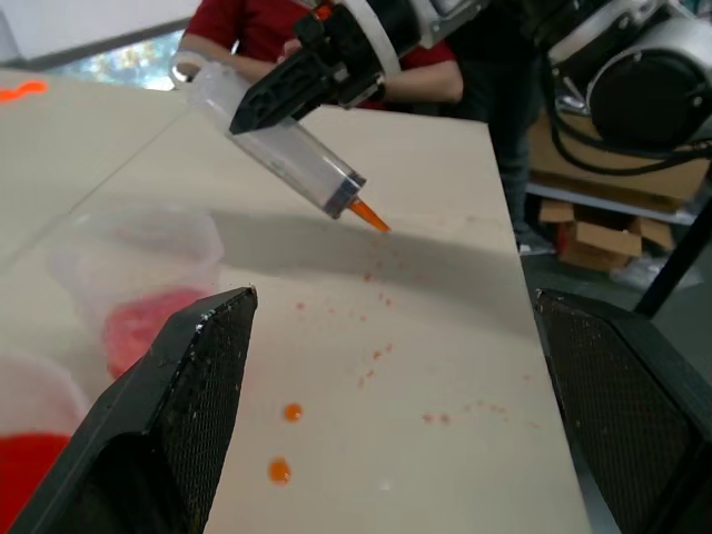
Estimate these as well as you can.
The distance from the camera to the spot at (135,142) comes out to 48 cm.
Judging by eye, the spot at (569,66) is 28 cm from the camera.
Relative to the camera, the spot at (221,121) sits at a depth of 28 cm.
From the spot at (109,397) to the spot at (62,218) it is 37 cm.
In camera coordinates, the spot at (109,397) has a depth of 6 cm.
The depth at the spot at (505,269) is 36 cm.
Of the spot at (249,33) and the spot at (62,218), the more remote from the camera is the spot at (249,33).
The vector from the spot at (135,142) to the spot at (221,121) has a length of 25 cm.
